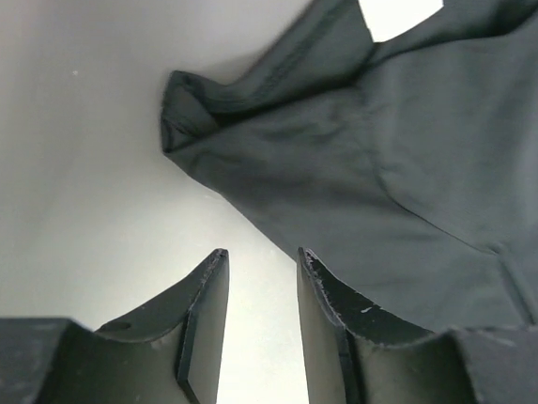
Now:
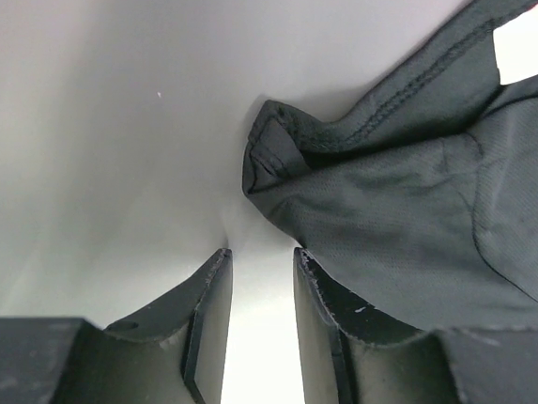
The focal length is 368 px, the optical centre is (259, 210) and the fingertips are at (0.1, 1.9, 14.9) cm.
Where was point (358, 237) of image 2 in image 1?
[272, 184]
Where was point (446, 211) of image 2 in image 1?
[347, 156]
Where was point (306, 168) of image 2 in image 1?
[215, 126]
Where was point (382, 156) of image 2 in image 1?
[280, 110]
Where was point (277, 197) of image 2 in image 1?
[193, 154]
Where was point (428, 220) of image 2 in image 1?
[334, 165]
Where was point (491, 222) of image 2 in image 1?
[388, 162]
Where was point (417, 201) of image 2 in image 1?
[320, 149]
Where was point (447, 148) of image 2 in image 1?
[336, 100]
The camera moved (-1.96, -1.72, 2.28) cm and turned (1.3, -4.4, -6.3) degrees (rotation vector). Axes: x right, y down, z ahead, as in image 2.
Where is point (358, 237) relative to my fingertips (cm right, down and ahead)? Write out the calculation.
Match in image 1: (272, 184)
Lens distortion: small
Without the rotation = (272, 184) rotated by (-1.3, 4.4, 6.3) degrees = (303, 195)
Disparity in x = 303 - 358 = -55 px
Pixels from centre = 303 - 259 = 44 px
Depth = (focal length · move right - pixels from centre · move ahead) / disparity = (368 · (-1.96) - 44 · 2.28) / (-55) = (-721.28 - 100.32) / (-55) = -821.6 / (-55) = 14.9 cm
Right of the camera = (x - centre x) · depth / focal length = (358 - 259) · 14.9 / 368 = 4.0 cm
Down from the camera = (y - centre y) · depth / focal length = (237 - 210) · 14.9 / 368 = 1.1 cm
From the fingertips = (right, down, depth) - fingertips = (4.0, 1.1, 14.9) - (0.1, 1.9, 14.9) = (3.9, -0.8, 0.0) cm
Is that point where the fingertips would close? maybe
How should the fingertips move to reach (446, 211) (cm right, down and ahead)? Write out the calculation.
Match in image 1: (347, 156)
Lens distortion: small
Without the rotation = (347, 156) rotated by (-1.3, 4.4, 6.3) degrees = (382, 175)
Disparity in x = 382 - 446 = -64 px
Pixels from centre = 382 - 259 = 123 px
Depth = (focal length · move right - pixels from centre · move ahead) / disparity = (368 · (-1.96) - 123 · 2.28) / (-64) = (-721.28 - 280.44) / (-64) = -1001.72 / (-64) = 15.7 cm
Right of the camera = (x - centre x) · depth / focal length = (446 - 259) · 15.7 / 368 = 8.0 cm
Down from the camera = (y - centre y) · depth / focal length = (211 - 210) · 15.7 / 368 = 0.0 cm
From the fingertips = (right, down, depth) - fingertips = (8.0, 0.0, 15.7) - (0.1, 1.9, 14.9) = (7.9, -1.9, 0.8) cm
Is that point where the fingertips would close? no
